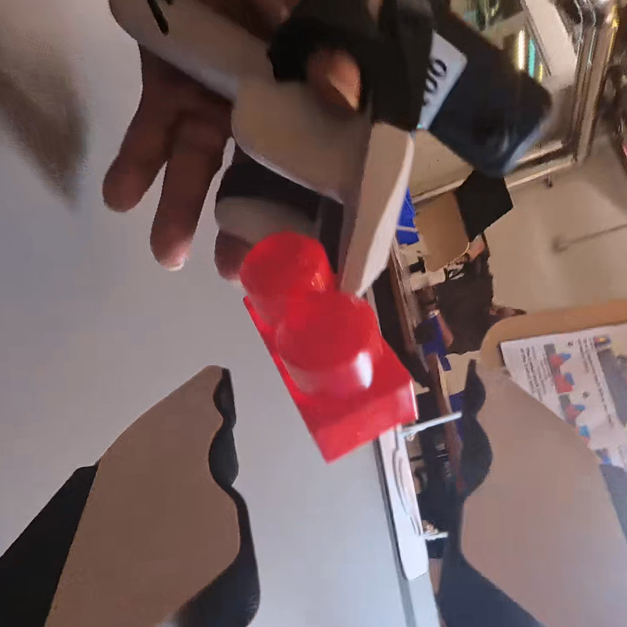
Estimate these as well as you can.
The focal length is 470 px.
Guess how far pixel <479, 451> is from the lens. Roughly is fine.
4 in
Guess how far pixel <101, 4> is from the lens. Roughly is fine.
11 in
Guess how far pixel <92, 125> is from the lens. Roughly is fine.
9 in
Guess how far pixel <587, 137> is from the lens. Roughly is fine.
191 in
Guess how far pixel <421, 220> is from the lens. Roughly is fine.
95 in
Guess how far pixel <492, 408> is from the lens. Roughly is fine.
4 in
